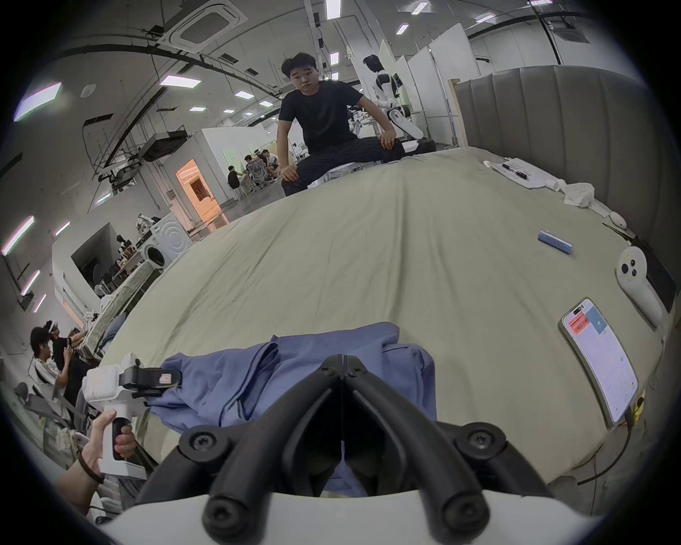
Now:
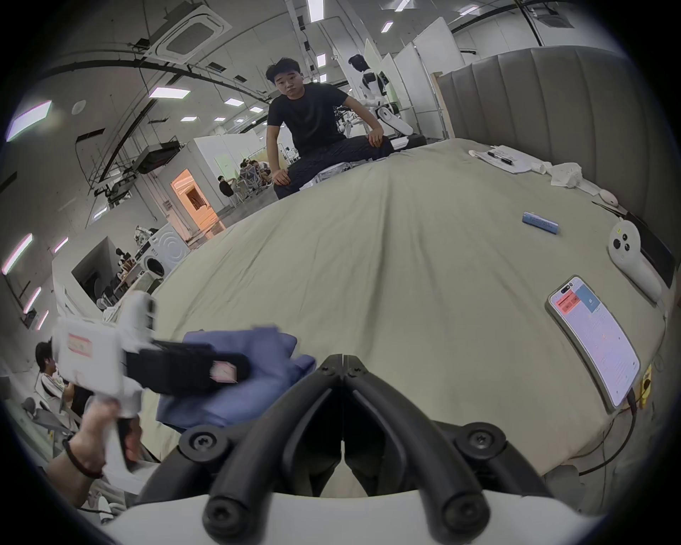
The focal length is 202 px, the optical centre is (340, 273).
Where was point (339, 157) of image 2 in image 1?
[350, 157]
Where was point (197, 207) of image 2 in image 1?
[200, 198]
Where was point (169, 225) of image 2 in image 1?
[171, 215]
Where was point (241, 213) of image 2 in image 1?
[244, 206]
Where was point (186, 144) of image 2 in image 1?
[193, 135]
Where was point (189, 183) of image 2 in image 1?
[194, 173]
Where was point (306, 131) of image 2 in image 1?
[318, 129]
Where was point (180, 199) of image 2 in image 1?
[184, 189]
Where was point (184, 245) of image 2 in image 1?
[186, 236]
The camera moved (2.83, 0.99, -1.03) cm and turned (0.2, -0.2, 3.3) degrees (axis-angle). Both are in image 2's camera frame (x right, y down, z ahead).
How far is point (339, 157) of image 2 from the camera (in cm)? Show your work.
Match in image 1: (350, 157)
Lens distortion: too large to triangulate
Estimated depth ≈ 126.3 cm
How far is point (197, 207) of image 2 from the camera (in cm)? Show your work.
Match in image 1: (200, 198)
Lens distortion: too large to triangulate
Estimated depth ≈ 609.2 cm
